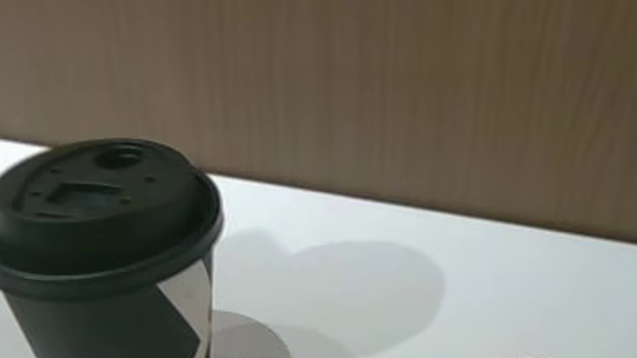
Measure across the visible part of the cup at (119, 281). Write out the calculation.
Physical size ≈ 8.4 cm
Edge pixels: (27, 340), (221, 217)
Size in pixels = √((221 - 27)² + (340 - 217)²) = 230 px
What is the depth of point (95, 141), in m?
0.268
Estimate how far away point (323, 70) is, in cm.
40.7
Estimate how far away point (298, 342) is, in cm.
33.0
